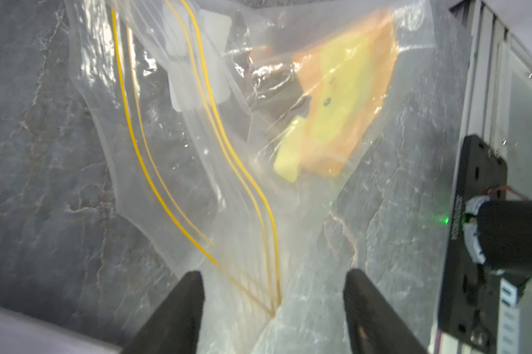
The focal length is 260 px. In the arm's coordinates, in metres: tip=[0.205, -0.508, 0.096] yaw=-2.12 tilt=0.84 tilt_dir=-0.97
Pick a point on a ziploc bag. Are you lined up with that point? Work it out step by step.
Ziploc bag: pixel (241, 102)
Spot straight below the gripper: (221, 259)
Offset right in the picture ≈ 0.008 m
Offset up in the picture ≈ 0.096 m
Picture right, in the arm's axes = (cos(yaw), sin(yaw)) = (cos(-2.12), sin(-2.12)) = (-0.522, -0.853)
Picture up, in the arm's axes = (-sin(yaw), cos(yaw)) = (0.853, -0.522)
Move = offset right * picture right + offset up * picture up = 0.008 * (-0.522, -0.853) + 0.096 * (0.853, -0.522) = (0.078, -0.057) m
New position = tip + move = (0.205, -0.508) + (0.078, -0.057) = (0.283, -0.565) m
Distance to move = sqrt(0.078^2 + (-0.057)^2) = 0.097 m
Lined up (within 0.02 m)? 0.097 >= 0.02, so no
